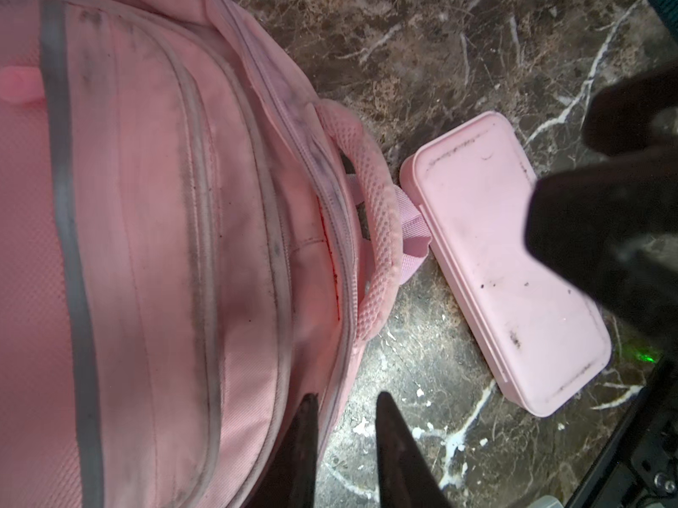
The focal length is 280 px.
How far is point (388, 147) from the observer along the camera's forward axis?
220mm

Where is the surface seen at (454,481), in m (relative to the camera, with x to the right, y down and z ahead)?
(0.089, 0.164, 0.223)

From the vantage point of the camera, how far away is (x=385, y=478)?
0.233 feet

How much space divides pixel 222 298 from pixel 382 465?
0.10m

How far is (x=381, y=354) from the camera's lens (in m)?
0.21

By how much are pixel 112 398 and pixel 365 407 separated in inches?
6.03

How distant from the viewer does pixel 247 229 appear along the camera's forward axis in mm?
144

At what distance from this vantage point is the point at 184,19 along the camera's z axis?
152mm

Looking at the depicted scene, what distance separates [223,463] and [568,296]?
0.798 feet

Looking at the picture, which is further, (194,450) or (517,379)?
(517,379)

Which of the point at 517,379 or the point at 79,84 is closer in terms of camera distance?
the point at 79,84

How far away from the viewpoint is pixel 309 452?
76 millimetres

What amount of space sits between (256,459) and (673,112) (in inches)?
7.60

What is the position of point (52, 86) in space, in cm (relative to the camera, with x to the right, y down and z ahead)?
(-11.9, -6.5, 11.8)

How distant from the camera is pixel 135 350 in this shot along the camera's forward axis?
12.3cm

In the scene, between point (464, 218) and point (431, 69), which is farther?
point (431, 69)

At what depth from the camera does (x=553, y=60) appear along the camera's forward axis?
0.25 meters

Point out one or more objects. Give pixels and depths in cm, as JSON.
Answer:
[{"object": "student bag", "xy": [143, 263], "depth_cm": 12.5}]
